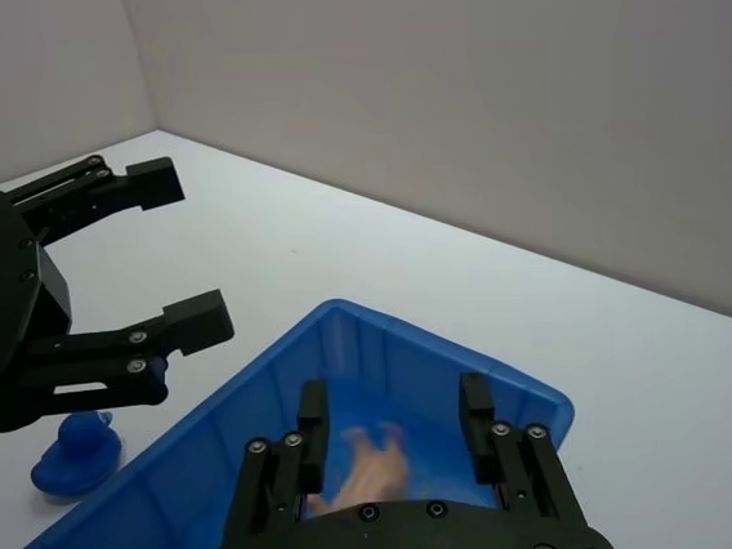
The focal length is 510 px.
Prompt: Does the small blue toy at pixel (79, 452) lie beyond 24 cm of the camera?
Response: Yes.

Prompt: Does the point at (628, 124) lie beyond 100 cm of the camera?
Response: No.

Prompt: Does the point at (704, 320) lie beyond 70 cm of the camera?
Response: No.

